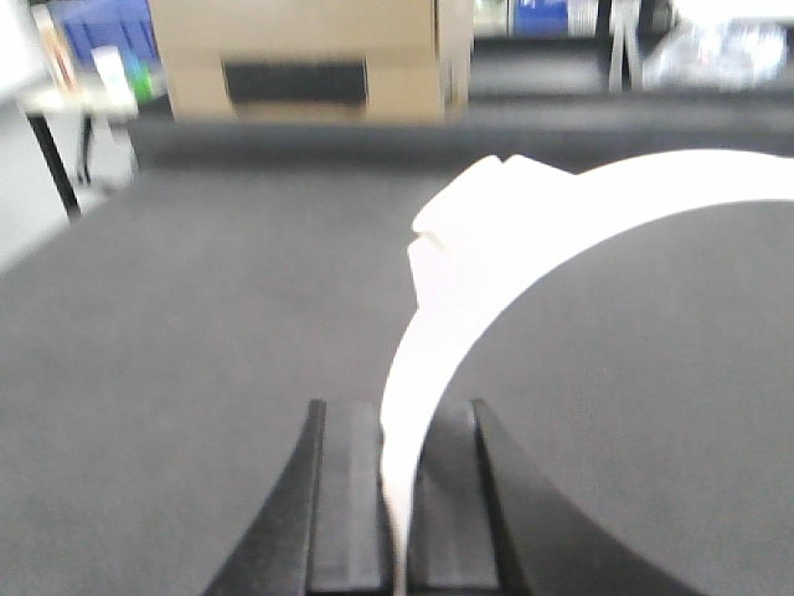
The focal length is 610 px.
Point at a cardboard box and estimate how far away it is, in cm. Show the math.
Pixel: (331, 61)
Edge pixels: (163, 60), (469, 60)
Span in the image = 469 - 163 = 306 px
Actual span ~ 49.3 cm
Depth = focal length * actual span / span in the image = 610 * 49.3 / 306 = 98.3 cm
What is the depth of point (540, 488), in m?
0.09
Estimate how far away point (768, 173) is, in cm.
11.2
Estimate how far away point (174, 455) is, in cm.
52.3
